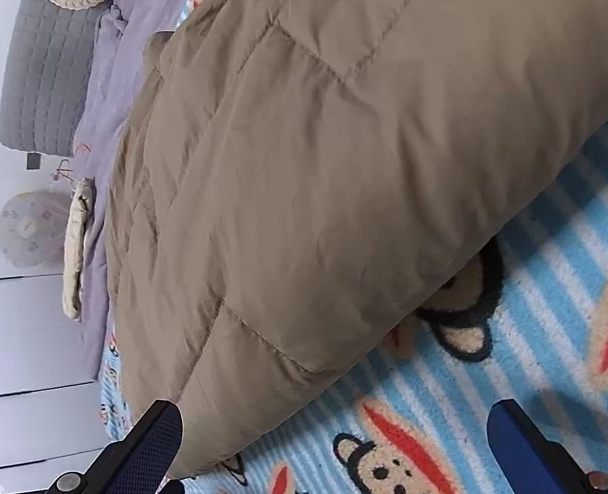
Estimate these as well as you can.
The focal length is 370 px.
<question>Find the depth of the spot at pixel (416, 42). Use millimetres. Return JSON.</question>
<answer>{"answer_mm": 81}</answer>
<question>Between the spot at pixel (110, 130) and the spot at pixel (218, 36), which is further from where the shot was taken? Return JSON.</question>
<answer>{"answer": "spot at pixel (110, 130)"}</answer>
<question>closer one? the spot at pixel (222, 6) / the spot at pixel (274, 158)
Return JSON.</question>
<answer>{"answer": "spot at pixel (274, 158)"}</answer>
<question>Depth check: is the spot at pixel (479, 292) in front of the spot at pixel (583, 313) from the camera's point of view? Return JSON.</question>
<answer>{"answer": false}</answer>
